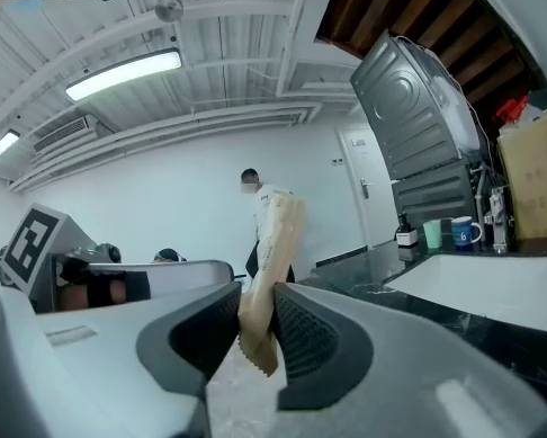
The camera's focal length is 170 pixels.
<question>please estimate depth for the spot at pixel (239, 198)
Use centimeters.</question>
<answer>221.3cm</answer>
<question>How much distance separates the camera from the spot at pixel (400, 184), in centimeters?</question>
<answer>91.3cm</answer>
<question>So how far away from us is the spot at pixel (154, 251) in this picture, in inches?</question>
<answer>78.8in</answer>
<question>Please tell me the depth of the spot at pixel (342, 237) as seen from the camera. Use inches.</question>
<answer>94.7in</answer>
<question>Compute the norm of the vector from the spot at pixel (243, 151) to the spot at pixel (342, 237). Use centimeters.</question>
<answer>188.3cm</answer>
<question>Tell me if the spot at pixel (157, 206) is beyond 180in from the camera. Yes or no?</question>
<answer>no</answer>
